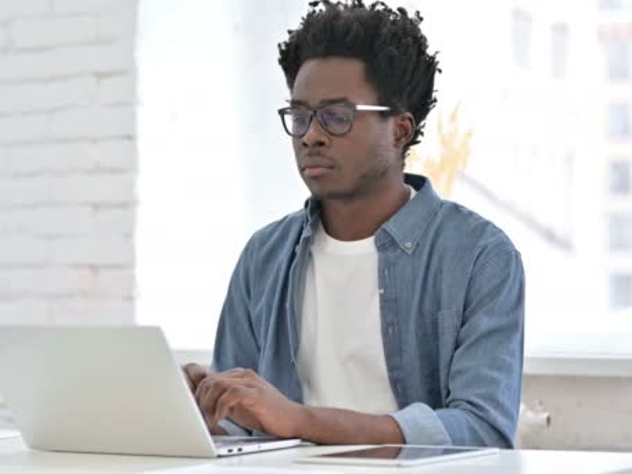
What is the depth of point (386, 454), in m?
2.68
